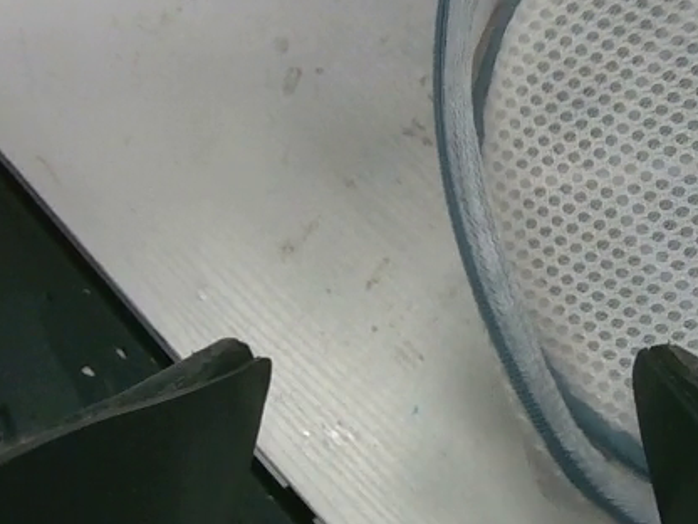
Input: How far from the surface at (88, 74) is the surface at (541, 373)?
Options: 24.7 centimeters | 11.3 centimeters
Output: 24.7 centimeters
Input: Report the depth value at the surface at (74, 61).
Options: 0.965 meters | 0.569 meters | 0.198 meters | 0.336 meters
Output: 0.336 meters
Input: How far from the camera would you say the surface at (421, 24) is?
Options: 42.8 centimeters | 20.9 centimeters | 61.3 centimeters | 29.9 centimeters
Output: 29.9 centimeters
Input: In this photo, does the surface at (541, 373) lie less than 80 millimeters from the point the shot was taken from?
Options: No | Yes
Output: No
